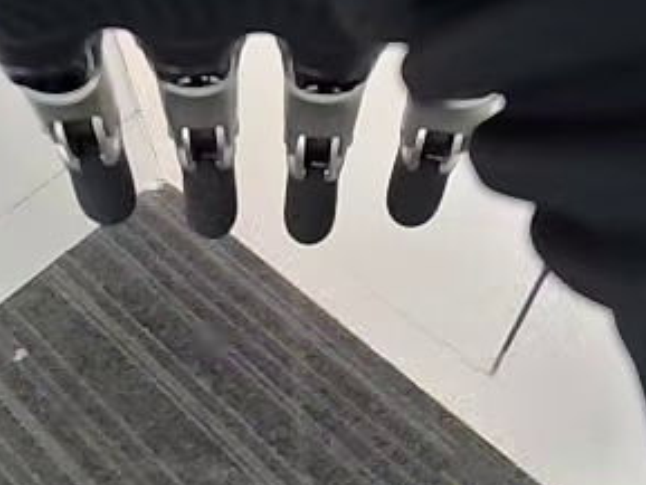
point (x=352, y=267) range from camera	23 inches
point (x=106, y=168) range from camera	6 inches
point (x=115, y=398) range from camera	25 inches
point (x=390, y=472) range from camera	23 inches
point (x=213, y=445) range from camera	23 inches
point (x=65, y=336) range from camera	26 inches
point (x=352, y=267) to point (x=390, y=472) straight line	7 inches
